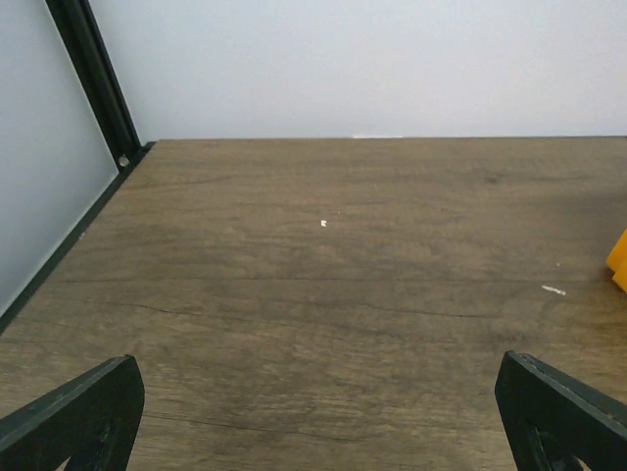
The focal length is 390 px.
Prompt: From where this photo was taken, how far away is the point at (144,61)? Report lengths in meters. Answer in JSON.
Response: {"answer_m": 0.441}

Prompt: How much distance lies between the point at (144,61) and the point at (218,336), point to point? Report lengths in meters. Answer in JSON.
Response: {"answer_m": 0.356}

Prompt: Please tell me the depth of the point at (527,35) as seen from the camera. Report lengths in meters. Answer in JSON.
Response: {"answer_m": 0.403}

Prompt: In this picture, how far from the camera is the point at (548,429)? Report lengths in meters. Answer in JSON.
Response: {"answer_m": 0.075}

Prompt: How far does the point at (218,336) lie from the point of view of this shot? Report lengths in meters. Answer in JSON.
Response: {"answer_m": 0.253}

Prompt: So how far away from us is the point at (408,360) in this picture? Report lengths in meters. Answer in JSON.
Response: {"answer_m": 0.234}

